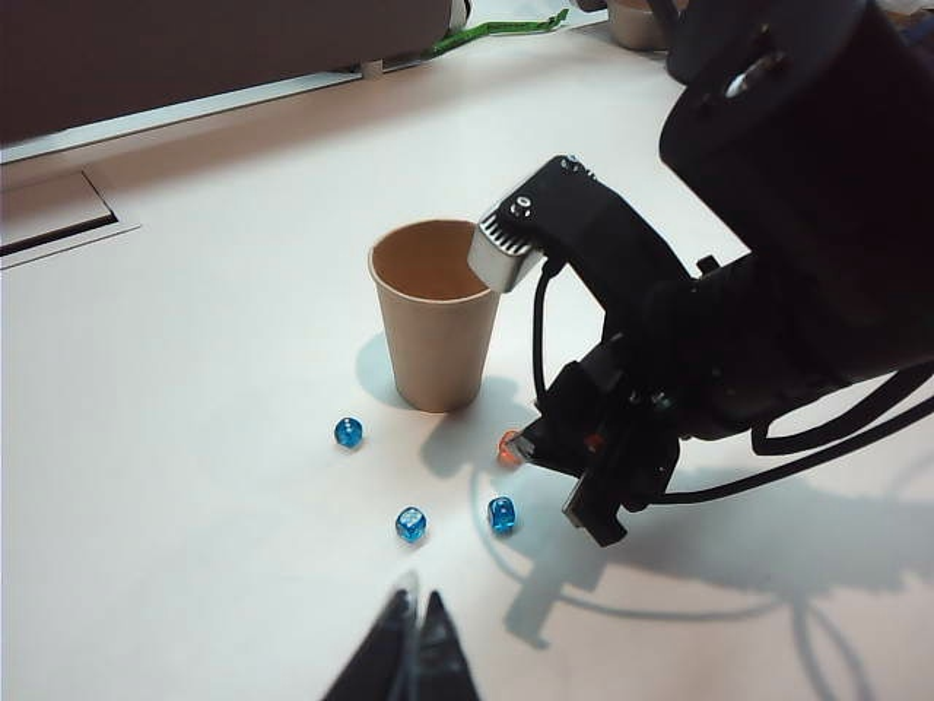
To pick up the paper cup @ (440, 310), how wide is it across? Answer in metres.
around 0.060 m
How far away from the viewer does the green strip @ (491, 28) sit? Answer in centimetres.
around 84.6 cm
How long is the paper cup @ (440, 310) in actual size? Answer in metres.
around 0.107 m
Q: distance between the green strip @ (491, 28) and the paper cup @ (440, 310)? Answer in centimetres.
around 65.6 cm
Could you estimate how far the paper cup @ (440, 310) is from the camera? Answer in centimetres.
around 32.1 cm
